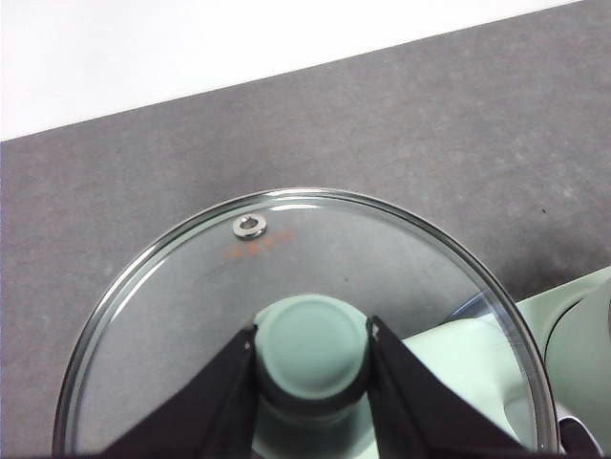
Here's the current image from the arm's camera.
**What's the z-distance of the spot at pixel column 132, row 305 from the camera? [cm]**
15

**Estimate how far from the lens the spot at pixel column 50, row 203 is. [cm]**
44

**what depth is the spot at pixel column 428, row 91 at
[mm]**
540

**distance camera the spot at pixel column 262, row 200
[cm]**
17

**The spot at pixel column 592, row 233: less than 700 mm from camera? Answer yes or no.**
yes

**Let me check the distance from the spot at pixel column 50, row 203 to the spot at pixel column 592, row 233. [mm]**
549

